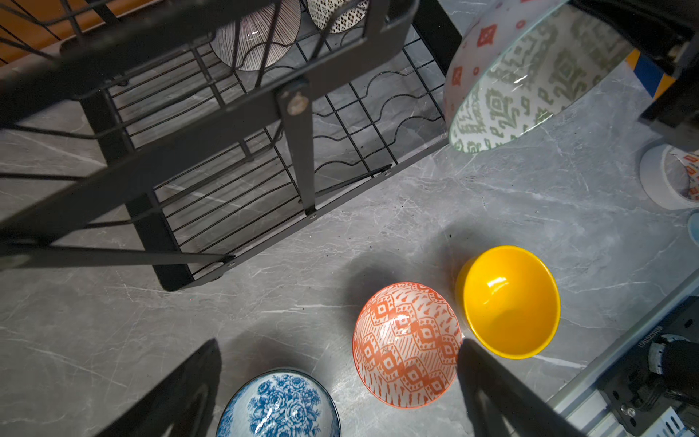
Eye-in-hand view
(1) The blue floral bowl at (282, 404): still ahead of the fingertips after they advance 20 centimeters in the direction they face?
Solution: No
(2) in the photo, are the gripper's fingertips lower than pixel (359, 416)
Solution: No.
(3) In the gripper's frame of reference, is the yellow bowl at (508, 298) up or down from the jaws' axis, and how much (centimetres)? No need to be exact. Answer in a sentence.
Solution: The up/down move of the end effector in its own frame that lines it up with the yellow bowl at (508, 298) is 14 centimeters down.
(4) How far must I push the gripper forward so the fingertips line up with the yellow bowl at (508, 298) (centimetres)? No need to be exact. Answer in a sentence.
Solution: The fingertips would draw even with the yellow bowl at (508, 298) after a forward move of 17 centimeters.
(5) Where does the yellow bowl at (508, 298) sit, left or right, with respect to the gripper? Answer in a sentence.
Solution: To bring the tool in line with the yellow bowl at (508, 298), nudge it right.
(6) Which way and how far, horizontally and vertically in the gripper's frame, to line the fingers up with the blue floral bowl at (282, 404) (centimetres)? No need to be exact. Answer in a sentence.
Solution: The alignment correction needed for the blue floral bowl at (282, 404) in the gripper's frame is 6 centimeters to the left and 22 centimeters down.
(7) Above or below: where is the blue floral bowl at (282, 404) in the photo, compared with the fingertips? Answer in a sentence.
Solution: The blue floral bowl at (282, 404) appears below the fingertips in the photo.
